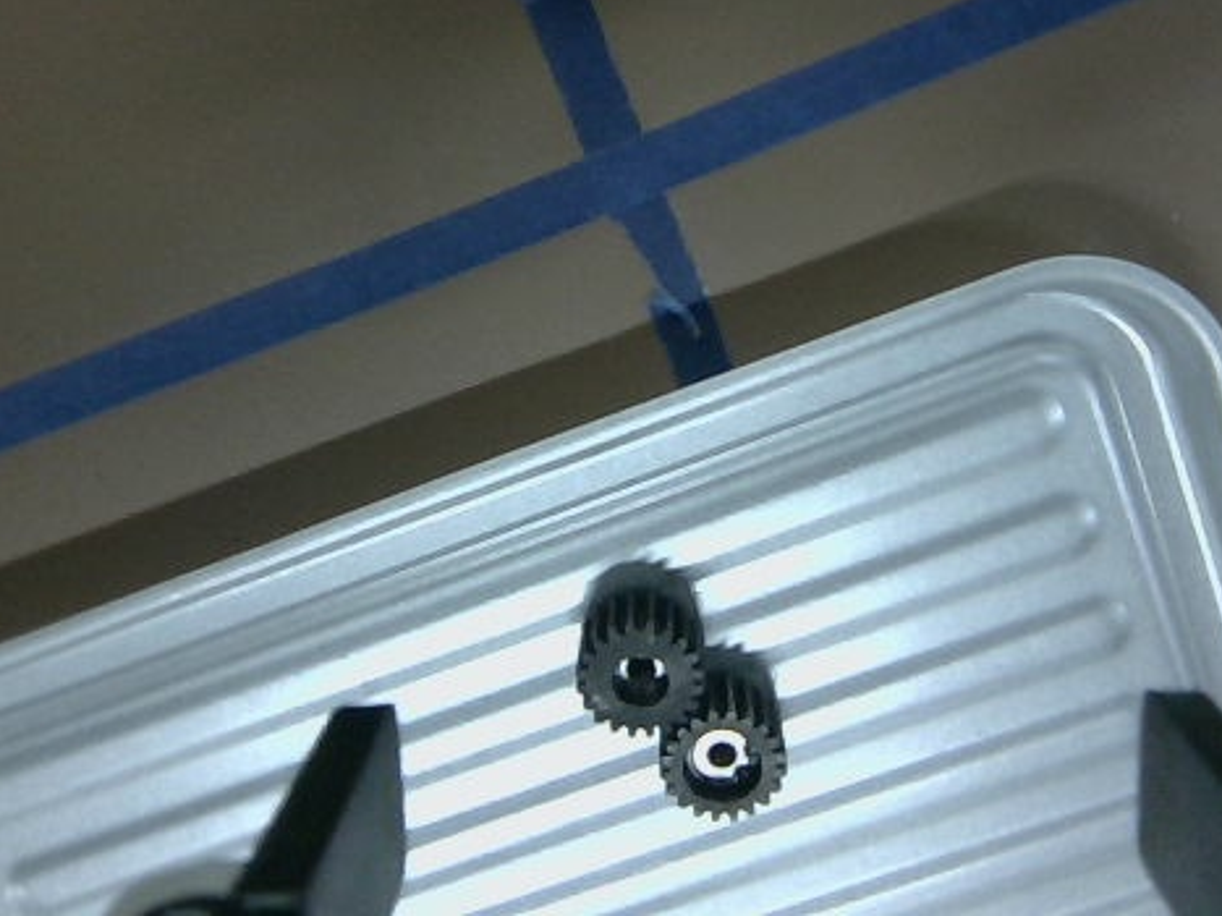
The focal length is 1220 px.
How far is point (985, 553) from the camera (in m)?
0.209
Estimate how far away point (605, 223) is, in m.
0.197
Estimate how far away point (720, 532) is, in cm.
20.7
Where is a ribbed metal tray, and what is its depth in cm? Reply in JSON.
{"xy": [985, 511], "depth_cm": 20.7}
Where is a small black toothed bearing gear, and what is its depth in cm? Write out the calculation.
Pixel: (723, 757)
Edges: (694, 809), (768, 673)
Size in the image = sqrt((768 - 694)^2 + (809 - 673)^2) = 155 px
Physical size ≈ 2.5 cm
Distance = focal length * physical size / size in the image = 1220 * 2.5 / 155 = 19.7 cm
